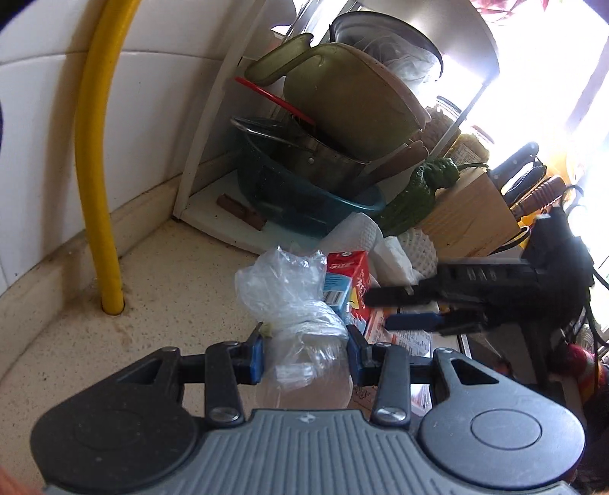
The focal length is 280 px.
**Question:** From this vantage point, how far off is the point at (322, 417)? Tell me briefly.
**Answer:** Maybe 0.061 m.

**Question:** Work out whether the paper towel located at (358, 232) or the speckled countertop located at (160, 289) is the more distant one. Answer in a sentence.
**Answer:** That's the paper towel.

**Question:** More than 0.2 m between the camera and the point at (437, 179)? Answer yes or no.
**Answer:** Yes.

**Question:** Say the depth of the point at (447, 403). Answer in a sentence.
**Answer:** It's about 0.062 m away.

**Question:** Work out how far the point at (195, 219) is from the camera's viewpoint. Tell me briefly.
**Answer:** Estimated at 0.274 m.

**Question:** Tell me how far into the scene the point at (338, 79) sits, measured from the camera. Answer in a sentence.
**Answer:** That's 0.234 m.

